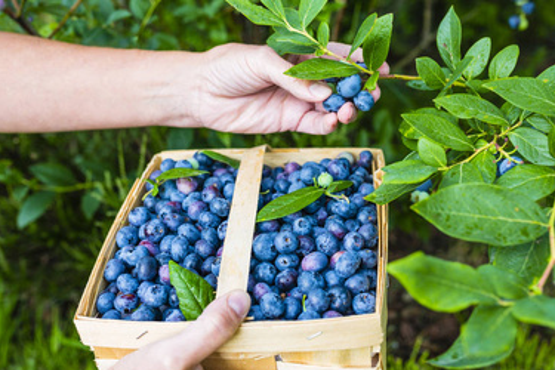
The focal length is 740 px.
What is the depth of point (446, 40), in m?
0.522
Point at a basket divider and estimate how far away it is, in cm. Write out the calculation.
Position in the image: (241, 222)
Edge pixels: (230, 290), (256, 147)
Size in the image = √((256 − 230)² + (290 − 147)²) = 145 px
Actual size ≈ 11.0 cm
Depth = focal length × actual size ÷ size in the image = 740 × 11.0 ÷ 145 = 56.1 cm
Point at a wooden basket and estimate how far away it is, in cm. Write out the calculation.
Position in the image: (255, 338)
Edge pixels: (98, 261), (385, 335)
Size in the image = √((385 − 98)² + (335 − 261)²) = 296 px
Actual size ≈ 21.5 cm
Depth = focal length × actual size ÷ size in the image = 740 × 21.5 ÷ 296 = 53.8 cm
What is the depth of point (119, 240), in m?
0.599
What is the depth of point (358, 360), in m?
0.544
